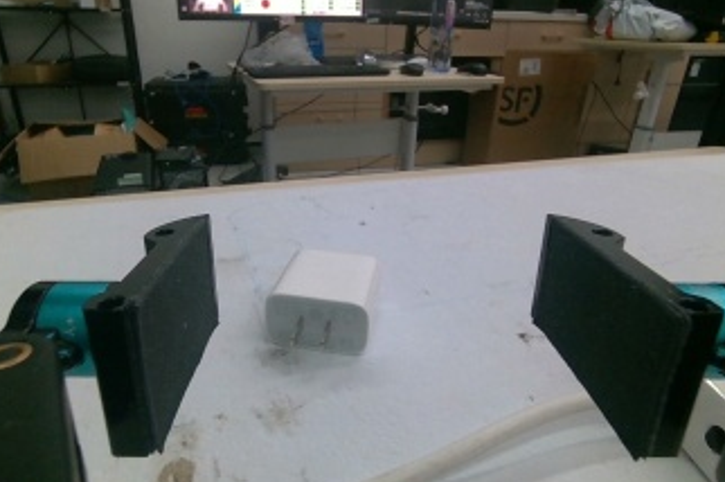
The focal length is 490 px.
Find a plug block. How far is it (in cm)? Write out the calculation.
Pixel: (323, 300)
Endpoints: (269, 295), (367, 306)
Apparent size = √((367 - 269)² + (306 - 295)²) = 99 px
Actual size ≈ 4.4 cm
Distance from the camera = focal length × actual size / apparent size = 490 × 4.4 / 99 = 21.8 cm
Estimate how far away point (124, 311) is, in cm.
6.8
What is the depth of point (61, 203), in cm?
39.4
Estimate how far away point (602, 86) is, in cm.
268.0
